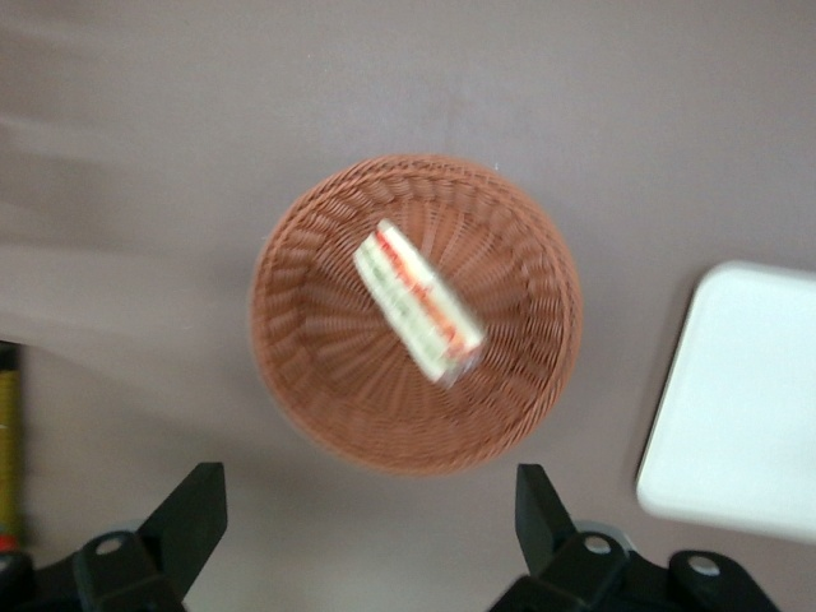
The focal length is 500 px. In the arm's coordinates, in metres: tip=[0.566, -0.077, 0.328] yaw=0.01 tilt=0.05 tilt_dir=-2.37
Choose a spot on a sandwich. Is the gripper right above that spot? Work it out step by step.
Sandwich: at (418, 301)
Going straight down, the gripper lands at: (405, 320)
Gap right in the picture ≈ 0.010 m
Gap up in the picture ≈ 0.015 m
Picture right, in the arm's axes = (cos(yaw), sin(yaw)) = (cos(0.01), sin(0.01)) = (1.000, 0.010)
Picture up, in the arm's axes = (-sin(yaw), cos(yaw)) = (-0.010, 1.000)
Move = gap right × picture right + gap up × picture up = 0.010 × (1.000, 0.010) + 0.015 × (-0.010, 1.000) = (0.010, 0.015) m
Target = tip + move = (0.566, -0.077) + (0.010, 0.015) = (0.576, -0.062) m
Distance to move = √(0.010² + 0.015²) = 0.018 m
Lined up (within 0.02 m)? 0.018 < 0.02, so yes
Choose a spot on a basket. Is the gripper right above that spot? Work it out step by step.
Basket: at (298, 318)
Going straight down, the gripper lands at: (405, 320)
Gap right in the picture ≈ -0.107 m
Gap up in the picture ≈ -0.016 m
Picture right, in the arm's axes = (cos(yaw), sin(yaw)) = (cos(0.01), sin(0.01)) = (1.000, 0.010)
Picture up, in the arm's axes = (-sin(yaw), cos(yaw)) = (-0.010, 1.000)
Move = gap right × picture right + gap up × picture up = -0.107 × (1.000, 0.010) + (-0.016) × (-0.010, 1.000) = (-0.107, -0.017) m
Target = tip + move = (0.566, -0.077) + (-0.107, -0.017) = (0.459, -0.094) m
Distance to move = √((-0.107)² + (-0.017)²) = 0.108 m
Lined up (within 0.02 m)? 0.108 ≥ 0.02, so no
